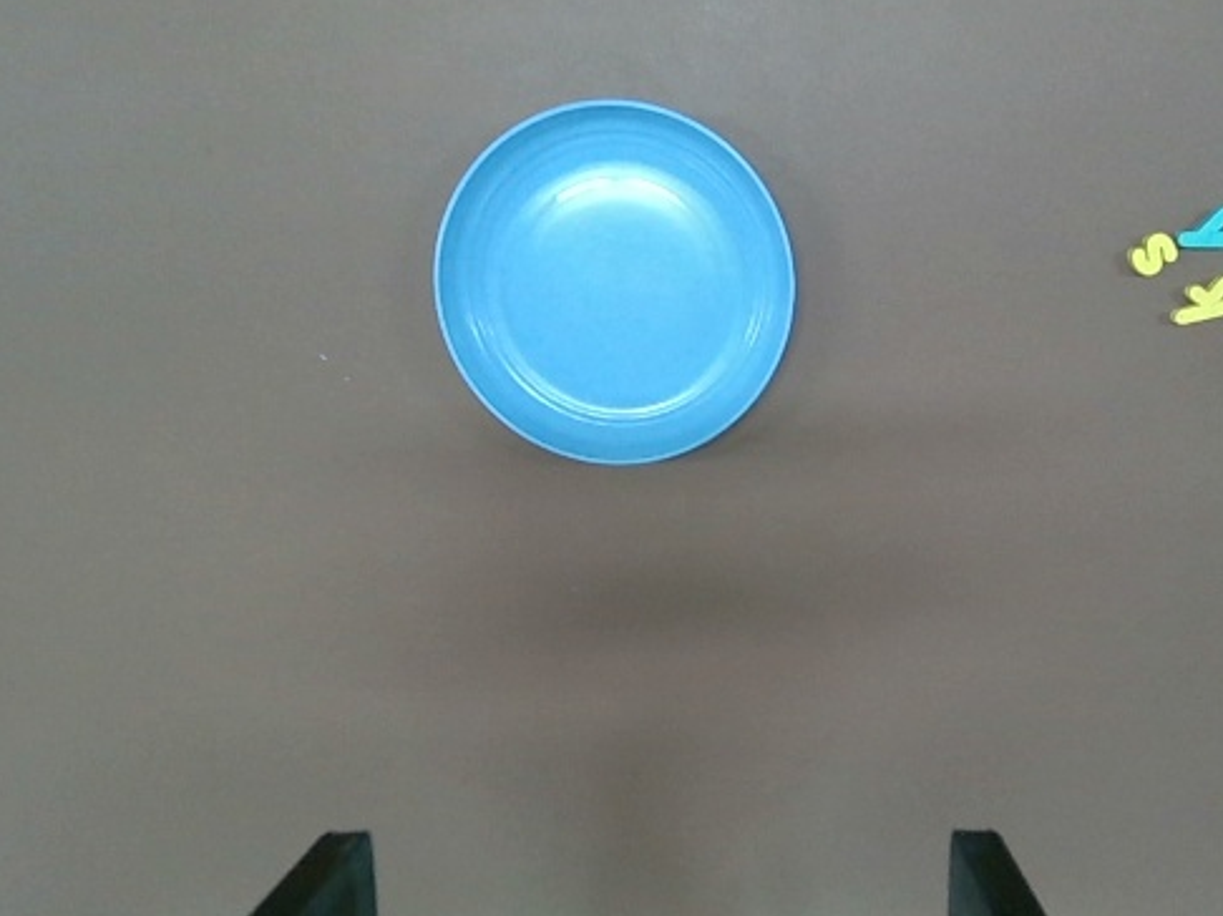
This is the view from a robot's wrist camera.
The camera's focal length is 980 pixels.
How far off is the blue plate from whoever took this picture?
Answer:
54.7 cm
To pick up the blue plate, how wide is it across?
Answer:
19.6 cm
